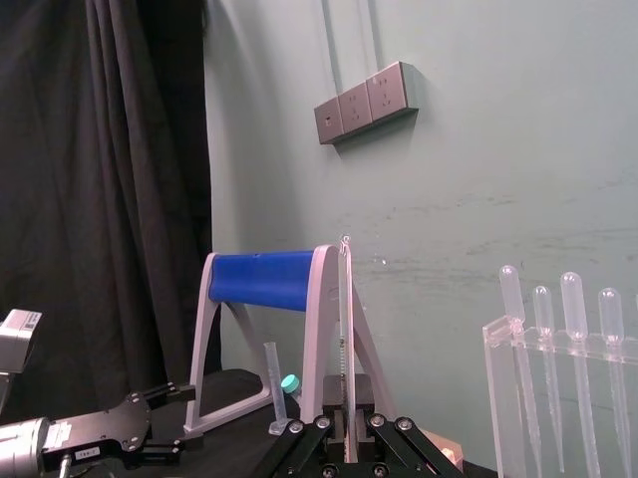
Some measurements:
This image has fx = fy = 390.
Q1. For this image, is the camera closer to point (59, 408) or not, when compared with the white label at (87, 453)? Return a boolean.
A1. false

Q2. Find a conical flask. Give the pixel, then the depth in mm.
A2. not in view

